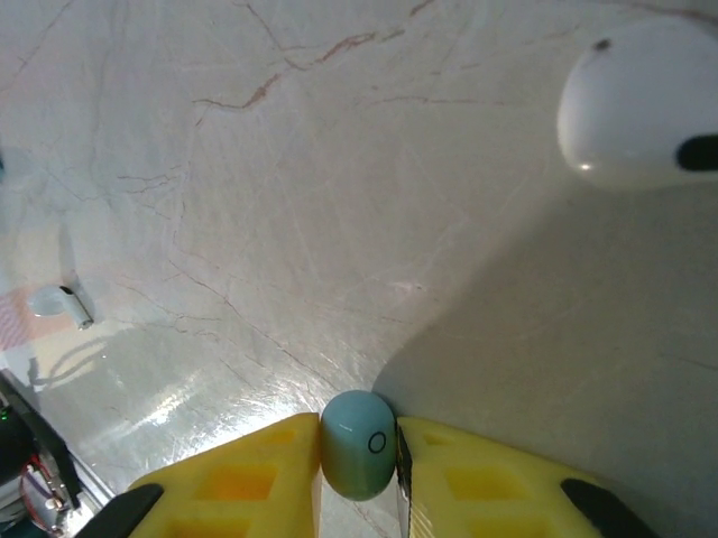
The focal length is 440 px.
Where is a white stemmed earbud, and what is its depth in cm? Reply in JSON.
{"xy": [51, 299], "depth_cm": 20.3}
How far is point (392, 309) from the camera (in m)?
0.08
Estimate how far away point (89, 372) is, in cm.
23.6
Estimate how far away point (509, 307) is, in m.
0.07
